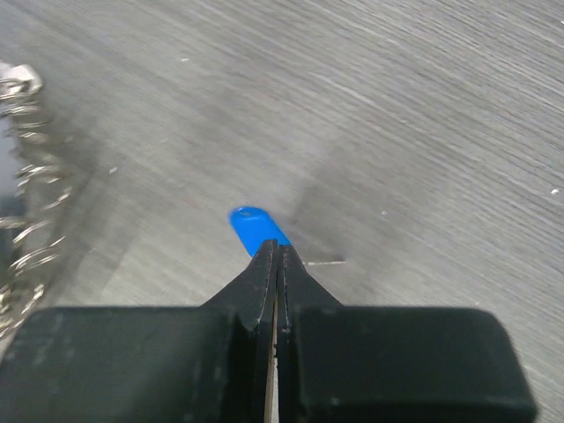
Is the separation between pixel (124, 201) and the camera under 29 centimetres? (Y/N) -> Y
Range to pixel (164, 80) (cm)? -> About 20.4 centimetres from the camera.
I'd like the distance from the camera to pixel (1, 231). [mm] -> I'd say 197 millimetres.
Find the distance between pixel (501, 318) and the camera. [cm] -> Pixel (501, 318) sits about 18.5 centimetres away.
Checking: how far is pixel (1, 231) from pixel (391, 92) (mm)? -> roughly 237 millimetres
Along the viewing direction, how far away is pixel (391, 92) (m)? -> It's about 0.193 metres away.
